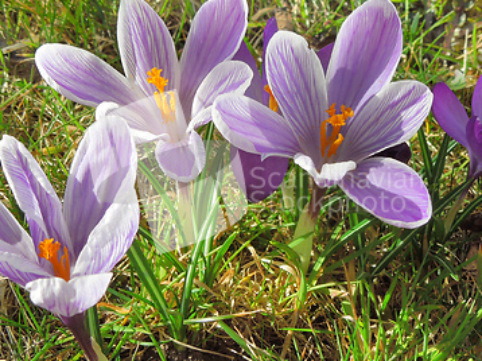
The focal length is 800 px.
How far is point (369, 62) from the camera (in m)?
0.259
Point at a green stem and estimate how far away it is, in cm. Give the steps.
Position in the image: (185, 214)
Edge pixels: (182, 182), (186, 245)
Size in pixels = sqrt((186 - 182)^2 + (245 - 182)^2) = 63 px
True size ≈ 2.3 cm
Distance from the camera = focal length * true size / size in pixels = 800 * 2.3 / 63 = 29.2 cm
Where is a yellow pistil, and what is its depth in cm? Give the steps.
Position in the image: (162, 96)
Edge pixels: (154, 68), (171, 120)
Size in pixels = sqrt((171 - 154)^2 + (120 - 68)^2) = 55 px
True size ≈ 1.8 cm
Distance from the camera = focal length * true size / size in pixels = 800 * 1.8 / 55 = 26.2 cm
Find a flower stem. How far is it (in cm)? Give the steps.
Position in the image: (307, 228)
Edge pixels: (303, 276), (317, 186)
Size in pixels = sqrt((317 - 303)^2 + (276 - 186)^2) = 91 px
True size ≈ 3.3 cm
Distance from the camera = focal length * true size / size in pixels = 800 * 3.3 / 91 = 29.0 cm
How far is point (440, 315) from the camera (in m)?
0.302
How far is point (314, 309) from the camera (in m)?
0.309
